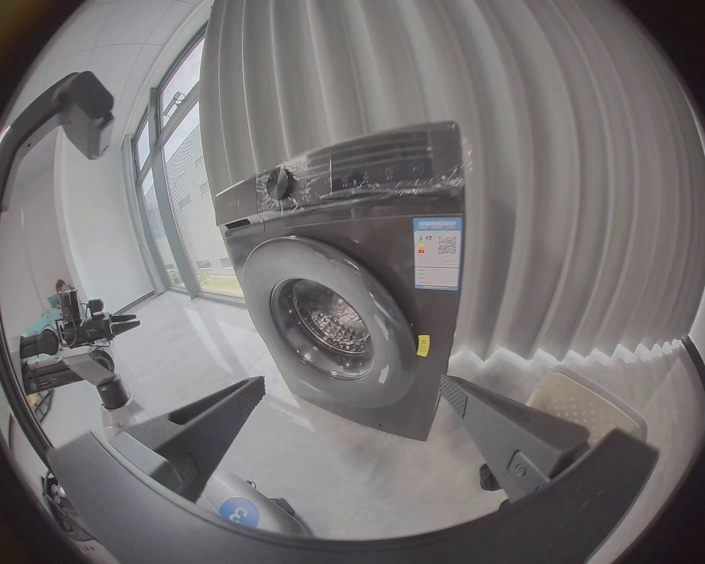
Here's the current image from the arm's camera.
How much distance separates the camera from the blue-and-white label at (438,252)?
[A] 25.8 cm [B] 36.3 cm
[A]
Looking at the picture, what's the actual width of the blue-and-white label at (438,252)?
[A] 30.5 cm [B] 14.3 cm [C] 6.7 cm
[C]
